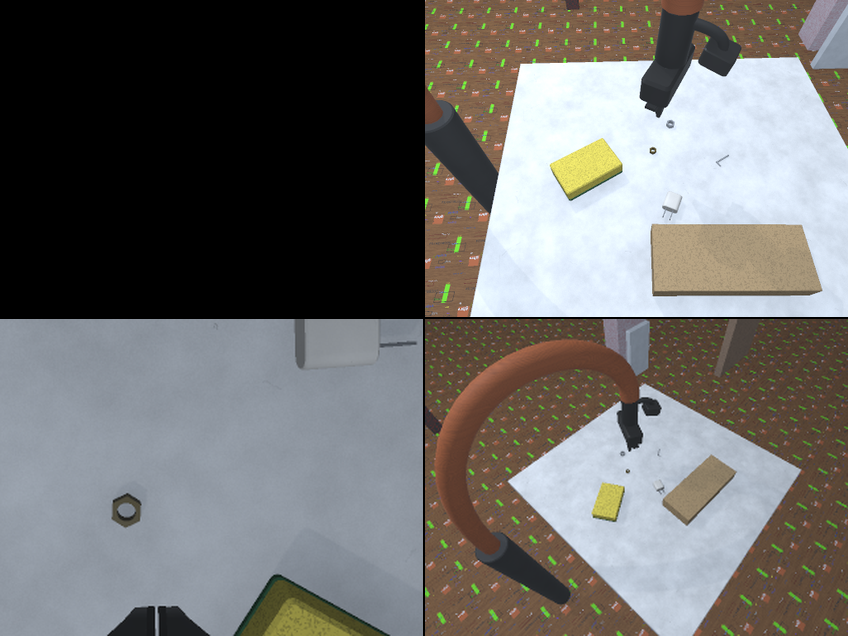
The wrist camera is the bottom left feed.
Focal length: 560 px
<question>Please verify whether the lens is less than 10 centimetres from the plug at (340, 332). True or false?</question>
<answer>false</answer>
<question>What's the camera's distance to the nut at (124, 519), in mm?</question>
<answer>approximately 254 millimetres</answer>
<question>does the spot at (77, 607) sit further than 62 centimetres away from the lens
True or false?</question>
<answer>false</answer>
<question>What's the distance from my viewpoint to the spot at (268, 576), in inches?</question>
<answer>approximately 10.8 inches</answer>
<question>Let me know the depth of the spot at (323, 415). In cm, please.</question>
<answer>approximately 26.0 centimetres</answer>
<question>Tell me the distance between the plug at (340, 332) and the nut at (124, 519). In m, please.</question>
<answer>approximately 0.122 metres</answer>
